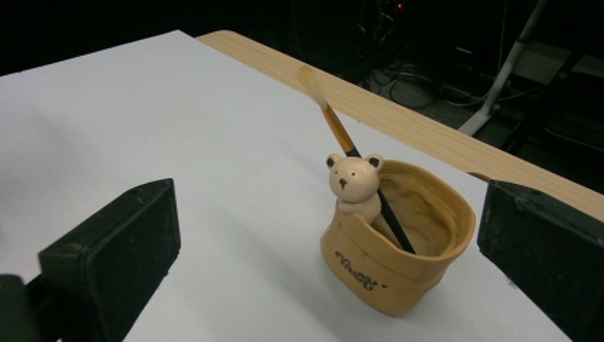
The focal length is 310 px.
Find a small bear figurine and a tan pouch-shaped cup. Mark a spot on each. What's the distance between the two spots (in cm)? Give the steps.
Small bear figurine: at (353, 171), depth ≈ 16.4 cm
Tan pouch-shaped cup: at (389, 275), depth ≈ 17.5 cm
Gap across the image ≈ 6.3 cm
Depth gap = 17.5 − 16.4 = 1.1 cm
Total distance = √(gap across the image² + depth gap²) = √(6.3² + 1.1²) = 6.4 cm
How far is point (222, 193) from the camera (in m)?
0.285
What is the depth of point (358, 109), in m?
0.426
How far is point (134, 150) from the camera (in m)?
0.322
